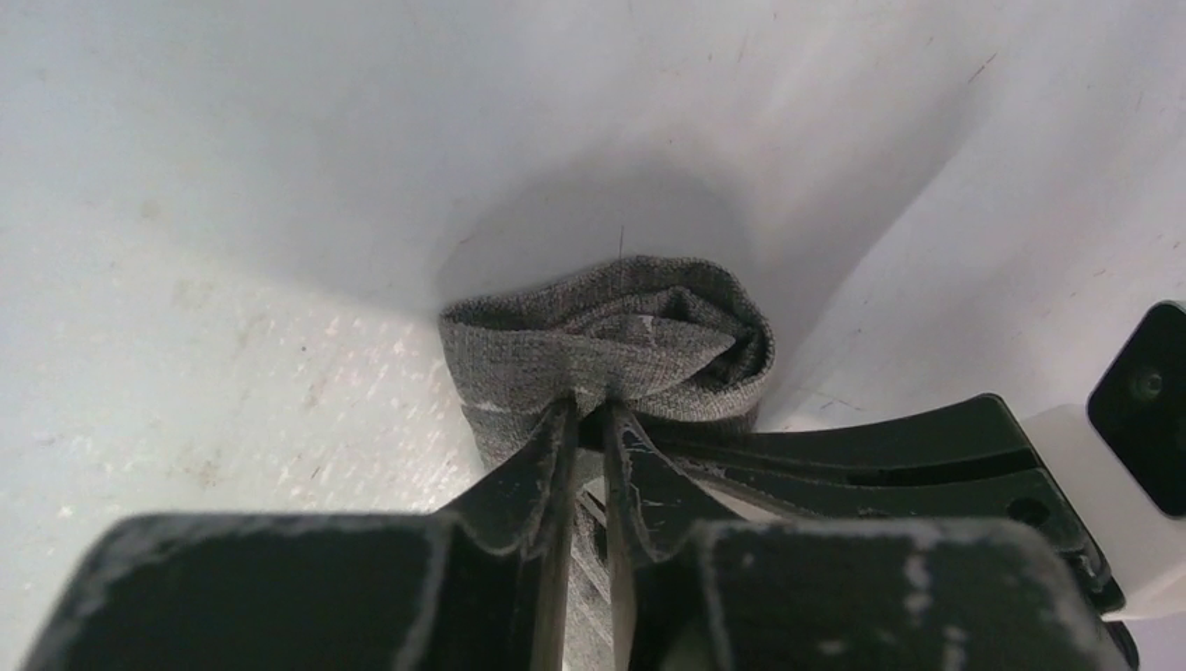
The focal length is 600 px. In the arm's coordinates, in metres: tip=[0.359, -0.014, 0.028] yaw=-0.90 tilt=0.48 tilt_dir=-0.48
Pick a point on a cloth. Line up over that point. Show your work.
Cloth: pixel (644, 334)
Spot straight below the gripper: (584, 401)
Error right in the picture ≈ 0.019 m
Error up in the picture ≈ 0.012 m
Picture right, in the arm's axes = (cos(yaw), sin(yaw)) = (cos(-0.90), sin(-0.90)) = (0.622, -0.783)
Picture up, in the arm's axes = (-sin(yaw), cos(yaw)) = (0.783, 0.622)
Move = error right · picture right + error up · picture up = 0.019 · (0.622, -0.783) + 0.012 · (0.783, 0.622) = (0.021, -0.007) m
Goal = tip + move = (0.359, -0.014) + (0.021, -0.007) = (0.380, -0.021) m
Length of the move = √(0.021² + (-0.007)²) = 0.022 m
Lined up before moving (within 0.02 m)? 0.022 ≥ 0.02, so no
